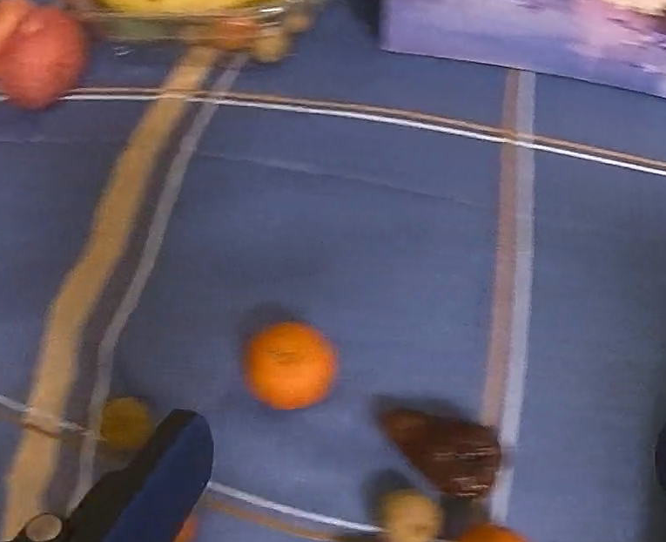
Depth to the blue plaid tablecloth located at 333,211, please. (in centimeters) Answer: 28.9 cm
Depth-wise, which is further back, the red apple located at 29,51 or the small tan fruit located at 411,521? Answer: The red apple
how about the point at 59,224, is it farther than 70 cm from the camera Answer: Nope
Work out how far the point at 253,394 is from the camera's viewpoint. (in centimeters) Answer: 24.8 cm
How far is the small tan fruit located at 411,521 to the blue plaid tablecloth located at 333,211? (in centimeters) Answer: 16.3 cm
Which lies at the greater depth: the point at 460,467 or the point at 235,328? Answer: The point at 235,328
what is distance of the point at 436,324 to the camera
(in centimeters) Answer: 25.4 cm
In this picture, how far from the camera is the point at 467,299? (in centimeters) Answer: 25.8 cm
